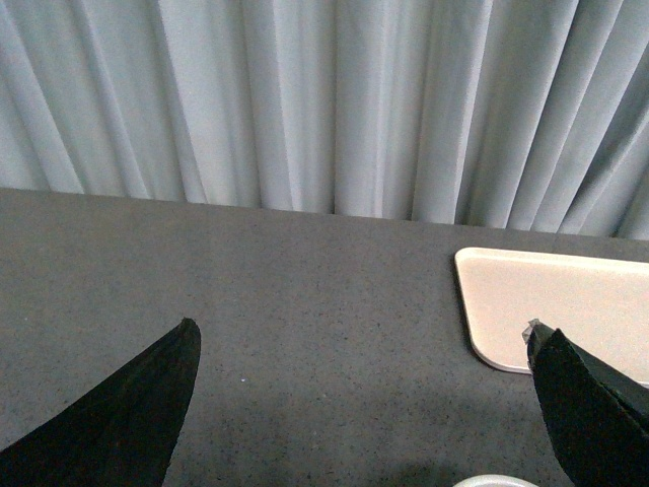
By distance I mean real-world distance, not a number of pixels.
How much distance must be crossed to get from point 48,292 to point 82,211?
10.18 inches

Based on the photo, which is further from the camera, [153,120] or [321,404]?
[153,120]

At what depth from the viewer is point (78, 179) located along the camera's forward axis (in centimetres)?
76.0

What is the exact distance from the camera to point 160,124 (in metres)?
0.675

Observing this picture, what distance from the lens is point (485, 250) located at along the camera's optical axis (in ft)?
1.974

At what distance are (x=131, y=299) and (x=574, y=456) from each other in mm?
505

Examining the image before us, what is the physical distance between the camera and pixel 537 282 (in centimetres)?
54.3

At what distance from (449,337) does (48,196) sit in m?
0.775

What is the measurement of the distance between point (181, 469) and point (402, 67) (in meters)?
0.554

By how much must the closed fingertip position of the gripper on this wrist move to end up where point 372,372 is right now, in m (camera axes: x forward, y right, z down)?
(0.299, 0.039, 0.101)

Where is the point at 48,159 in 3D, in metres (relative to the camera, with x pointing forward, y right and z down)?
(0.722, -0.497, -0.161)

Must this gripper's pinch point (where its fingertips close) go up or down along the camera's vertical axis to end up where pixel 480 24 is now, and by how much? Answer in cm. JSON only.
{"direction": "up", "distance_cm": 30.0}

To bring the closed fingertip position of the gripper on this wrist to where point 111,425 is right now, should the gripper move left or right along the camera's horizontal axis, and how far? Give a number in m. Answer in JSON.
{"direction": "left", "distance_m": 0.044}

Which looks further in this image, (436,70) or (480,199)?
(480,199)

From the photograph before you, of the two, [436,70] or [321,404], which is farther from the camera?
[436,70]

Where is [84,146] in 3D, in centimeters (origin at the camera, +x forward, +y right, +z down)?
(71.8, -42.8, -18.4)

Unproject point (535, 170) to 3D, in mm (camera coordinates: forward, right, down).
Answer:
(606, 319, -118)

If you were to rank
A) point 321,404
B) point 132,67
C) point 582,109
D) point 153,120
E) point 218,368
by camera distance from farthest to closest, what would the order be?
point 153,120
point 132,67
point 582,109
point 218,368
point 321,404

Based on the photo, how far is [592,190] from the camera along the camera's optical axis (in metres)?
0.619

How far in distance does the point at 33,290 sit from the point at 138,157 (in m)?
0.297

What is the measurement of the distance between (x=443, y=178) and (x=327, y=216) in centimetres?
21.0

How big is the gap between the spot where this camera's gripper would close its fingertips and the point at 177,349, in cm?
4.3

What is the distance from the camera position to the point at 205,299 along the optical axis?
501 millimetres

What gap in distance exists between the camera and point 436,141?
605 mm

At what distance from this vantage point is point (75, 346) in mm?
426

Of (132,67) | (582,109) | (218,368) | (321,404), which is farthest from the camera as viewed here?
(132,67)

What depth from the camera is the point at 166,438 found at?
0.084 metres
